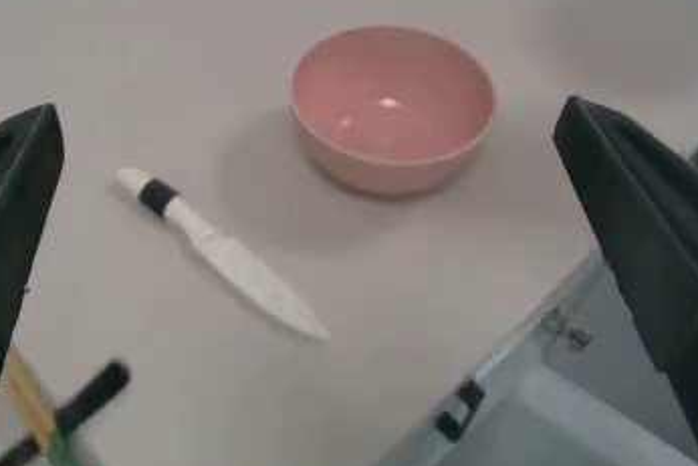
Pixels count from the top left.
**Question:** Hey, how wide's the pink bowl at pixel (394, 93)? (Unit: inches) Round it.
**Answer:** Side to side, the width of the pink bowl at pixel (394, 93) is about 6 in.

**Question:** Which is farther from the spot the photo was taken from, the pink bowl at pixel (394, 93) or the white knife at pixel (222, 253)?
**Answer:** Comparing the white knife at pixel (222, 253) and the pink bowl at pixel (394, 93), the more distant object is the pink bowl.

